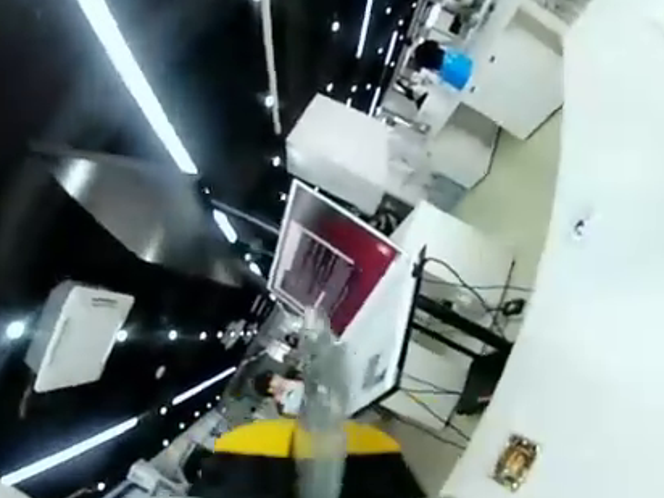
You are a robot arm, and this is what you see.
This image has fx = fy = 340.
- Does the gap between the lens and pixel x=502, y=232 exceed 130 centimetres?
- Yes.
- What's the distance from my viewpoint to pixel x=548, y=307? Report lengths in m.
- Approximately 0.404 metres.
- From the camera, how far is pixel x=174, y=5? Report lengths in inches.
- Approximately 72.7 inches.
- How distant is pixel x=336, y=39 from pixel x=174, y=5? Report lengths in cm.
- Approximately 303.4 centimetres.
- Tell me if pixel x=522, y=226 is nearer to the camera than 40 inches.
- No.
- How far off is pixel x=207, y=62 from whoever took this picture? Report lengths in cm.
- Approximately 258.7 centimetres.
